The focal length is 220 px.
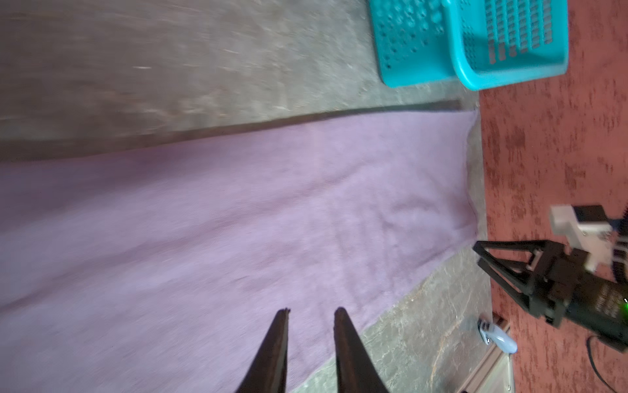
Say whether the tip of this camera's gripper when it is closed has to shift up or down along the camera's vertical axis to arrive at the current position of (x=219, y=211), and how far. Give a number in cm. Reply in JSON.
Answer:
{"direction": "up", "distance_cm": 3.9}

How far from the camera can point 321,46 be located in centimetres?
23.2

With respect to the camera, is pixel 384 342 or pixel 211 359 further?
pixel 384 342

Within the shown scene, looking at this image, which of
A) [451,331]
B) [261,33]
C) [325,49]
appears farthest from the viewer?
[451,331]

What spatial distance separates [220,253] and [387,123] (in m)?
0.240

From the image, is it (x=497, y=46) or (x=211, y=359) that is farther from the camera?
(x=497, y=46)

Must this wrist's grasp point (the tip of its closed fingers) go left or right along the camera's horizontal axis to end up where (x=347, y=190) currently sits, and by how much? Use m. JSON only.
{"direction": "right", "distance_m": 0.041}

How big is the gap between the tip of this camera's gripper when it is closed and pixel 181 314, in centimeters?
12.8

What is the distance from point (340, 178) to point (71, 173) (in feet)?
0.696

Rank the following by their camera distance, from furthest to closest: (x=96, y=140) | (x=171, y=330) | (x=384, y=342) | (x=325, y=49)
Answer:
(x=384, y=342) > (x=325, y=49) > (x=171, y=330) > (x=96, y=140)

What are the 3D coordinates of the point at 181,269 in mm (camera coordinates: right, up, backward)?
(-99, -53, -167)

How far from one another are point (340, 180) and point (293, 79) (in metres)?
0.108

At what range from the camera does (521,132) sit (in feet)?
1.422

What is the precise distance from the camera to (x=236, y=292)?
18.8 cm

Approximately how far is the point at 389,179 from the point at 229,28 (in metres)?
0.229

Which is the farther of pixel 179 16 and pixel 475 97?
pixel 475 97

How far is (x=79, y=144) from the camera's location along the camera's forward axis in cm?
13.9

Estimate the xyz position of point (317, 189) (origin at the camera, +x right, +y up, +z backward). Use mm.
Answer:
(6, 5, -231)

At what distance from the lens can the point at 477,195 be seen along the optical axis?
421mm

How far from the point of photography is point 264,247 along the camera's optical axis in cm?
20.1

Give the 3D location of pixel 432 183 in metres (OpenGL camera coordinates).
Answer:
(0.187, 0.017, -0.341)

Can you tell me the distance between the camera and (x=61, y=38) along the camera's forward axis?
13.4 cm

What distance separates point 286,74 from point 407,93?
183 millimetres

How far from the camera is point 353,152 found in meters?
0.256

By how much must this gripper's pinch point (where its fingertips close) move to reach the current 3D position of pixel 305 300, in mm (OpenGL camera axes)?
(-5, -49, -131)

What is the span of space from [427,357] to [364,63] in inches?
16.13

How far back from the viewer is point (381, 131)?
280mm
